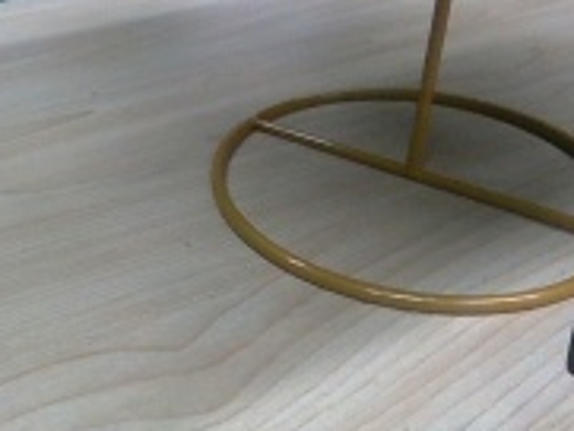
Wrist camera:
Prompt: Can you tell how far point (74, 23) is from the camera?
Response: 435 mm.

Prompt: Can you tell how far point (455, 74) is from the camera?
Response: 381 mm.

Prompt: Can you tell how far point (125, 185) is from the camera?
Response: 275 mm.

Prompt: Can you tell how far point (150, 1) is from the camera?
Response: 474 mm.

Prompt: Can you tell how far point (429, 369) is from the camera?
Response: 200 mm.

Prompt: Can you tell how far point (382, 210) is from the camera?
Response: 268 mm.

